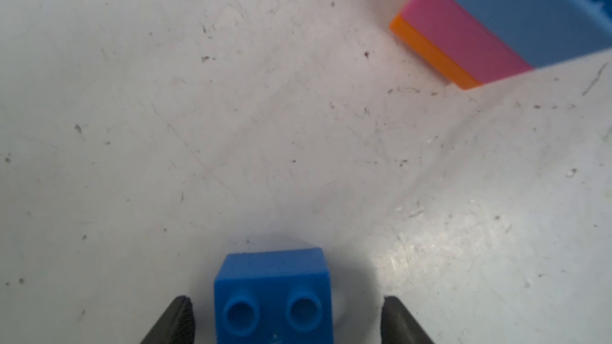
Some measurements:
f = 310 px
Work out how far the gripper fingertips are from the small blue lego brick @ (x=272, y=290).
A. 6.6 cm
B. 2.2 cm
C. 3.8 cm
B. 2.2 cm
